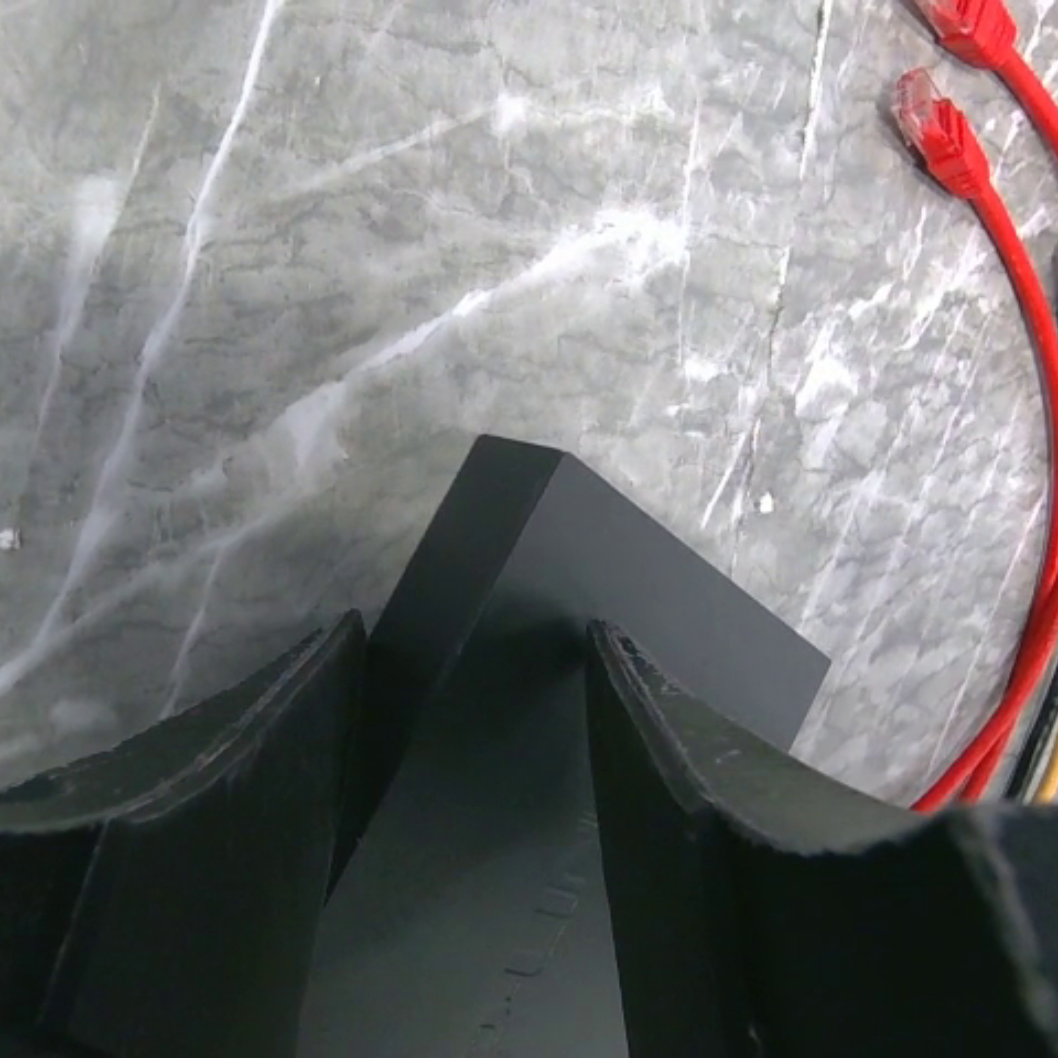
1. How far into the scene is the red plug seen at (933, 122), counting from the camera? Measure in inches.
About 8.2 inches.
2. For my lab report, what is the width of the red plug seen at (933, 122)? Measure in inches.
About 0.6 inches.
